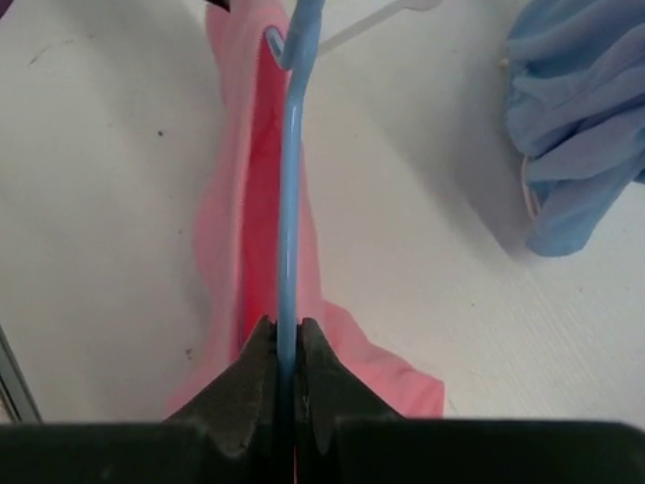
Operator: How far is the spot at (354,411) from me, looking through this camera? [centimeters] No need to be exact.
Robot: 8 centimeters
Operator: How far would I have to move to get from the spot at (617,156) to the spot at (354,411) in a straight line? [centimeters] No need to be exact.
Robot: 26 centimeters
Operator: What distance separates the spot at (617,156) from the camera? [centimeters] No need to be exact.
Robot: 29 centimeters
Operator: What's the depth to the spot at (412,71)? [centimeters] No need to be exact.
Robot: 50 centimeters
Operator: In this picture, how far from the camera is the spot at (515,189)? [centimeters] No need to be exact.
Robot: 48 centimeters
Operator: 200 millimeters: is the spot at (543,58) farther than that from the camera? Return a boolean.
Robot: True
